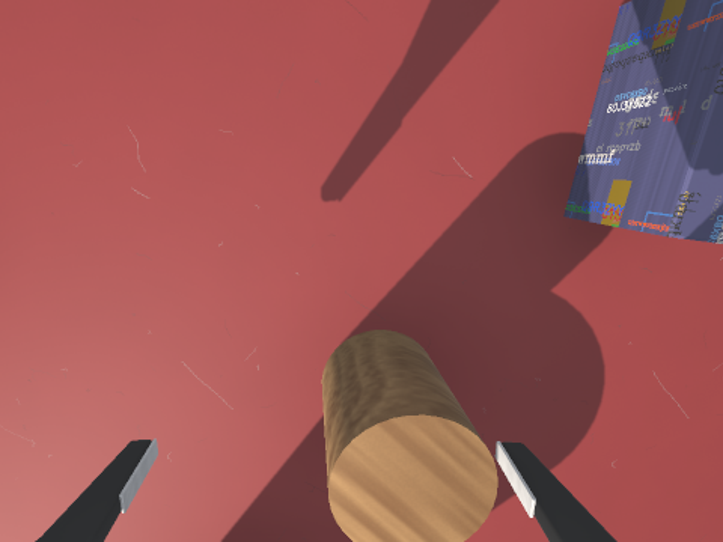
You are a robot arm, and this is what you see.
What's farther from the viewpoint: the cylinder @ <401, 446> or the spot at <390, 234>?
The spot at <390, 234>
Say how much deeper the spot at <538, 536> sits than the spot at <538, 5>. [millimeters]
55mm
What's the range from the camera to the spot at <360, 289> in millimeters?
167mm
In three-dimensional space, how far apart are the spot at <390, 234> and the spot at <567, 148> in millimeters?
70mm
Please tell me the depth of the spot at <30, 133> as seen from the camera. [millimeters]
138mm
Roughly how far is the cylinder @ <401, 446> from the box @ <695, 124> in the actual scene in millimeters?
113mm
